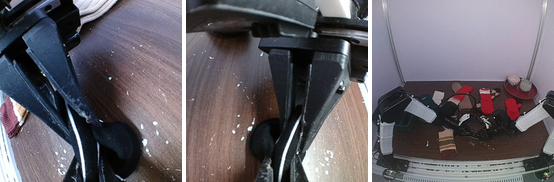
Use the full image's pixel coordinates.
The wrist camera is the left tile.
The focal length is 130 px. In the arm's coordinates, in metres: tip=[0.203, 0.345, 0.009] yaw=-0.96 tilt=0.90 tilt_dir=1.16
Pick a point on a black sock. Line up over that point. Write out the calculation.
Black sock: pixel (121, 146)
Where the gripper would land: (96, 157)
Offset right in the picture ≈ 0.027 m
Offset up in the picture ≈ 0.013 m
Picture right, in the arm's axes = (cos(yaw), sin(yaw)) = (cos(-0.96), sin(-0.96)) = (0.574, -0.819)
Picture up, in the arm's axes = (-sin(yaw), cos(yaw)) = (0.819, 0.574)
Move = offset right × picture right + offset up × picture up = 0.027 × (0.574, -0.819) + 0.013 × (0.819, 0.574) = (0.026, -0.015) m
Goal = tip + move = (0.203, 0.345) + (0.026, -0.015) = (0.229, 0.330) m
Length of the move = √(0.026² + (-0.015)²) = 0.030 m
Lined up already (within 0.02 m)? 0.030 ≥ 0.02, so no
